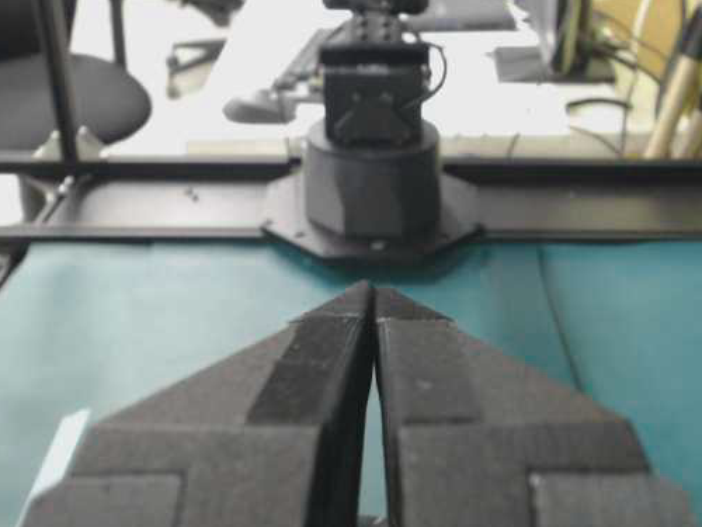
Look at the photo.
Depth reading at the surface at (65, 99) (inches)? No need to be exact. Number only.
36

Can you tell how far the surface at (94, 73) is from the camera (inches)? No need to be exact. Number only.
75

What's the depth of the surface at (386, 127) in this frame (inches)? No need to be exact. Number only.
30

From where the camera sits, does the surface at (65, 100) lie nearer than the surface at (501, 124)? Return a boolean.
True

